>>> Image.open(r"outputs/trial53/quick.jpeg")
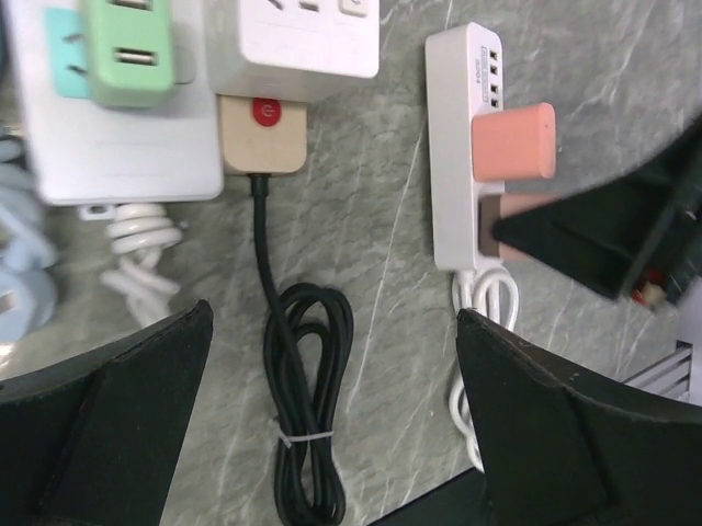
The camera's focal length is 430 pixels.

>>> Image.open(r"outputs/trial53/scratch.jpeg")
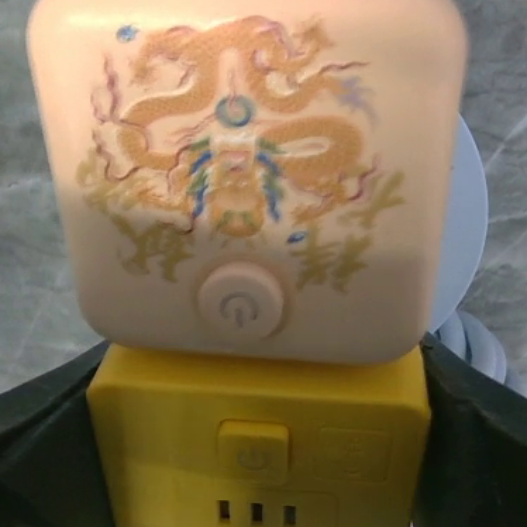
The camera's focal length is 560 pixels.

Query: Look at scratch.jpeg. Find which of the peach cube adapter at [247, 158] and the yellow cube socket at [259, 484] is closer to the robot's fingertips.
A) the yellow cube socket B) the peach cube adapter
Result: A
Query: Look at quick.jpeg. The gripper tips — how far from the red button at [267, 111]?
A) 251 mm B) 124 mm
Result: B
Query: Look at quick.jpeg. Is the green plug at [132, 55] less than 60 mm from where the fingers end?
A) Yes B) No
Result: B
